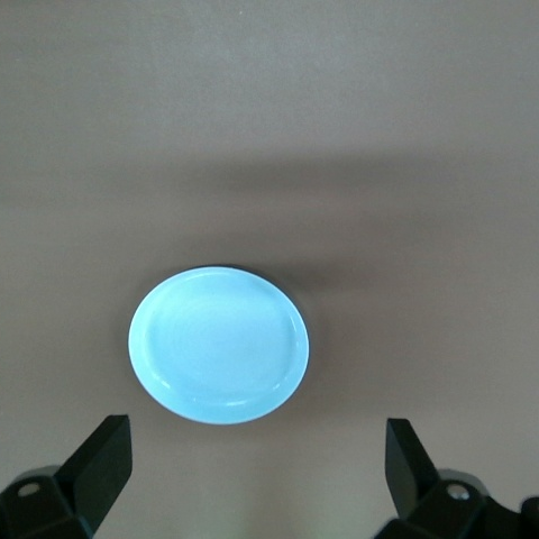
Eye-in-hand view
the plate at pixel (219, 339) distance from fingertips:
0.306 m
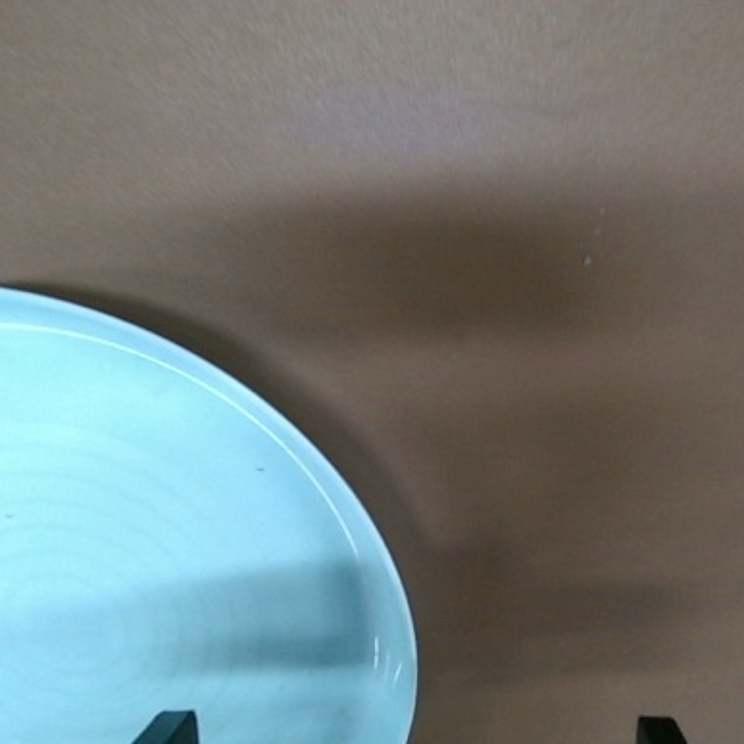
the plate at pixel (104, 543) distance from fingertips:
0.092 m
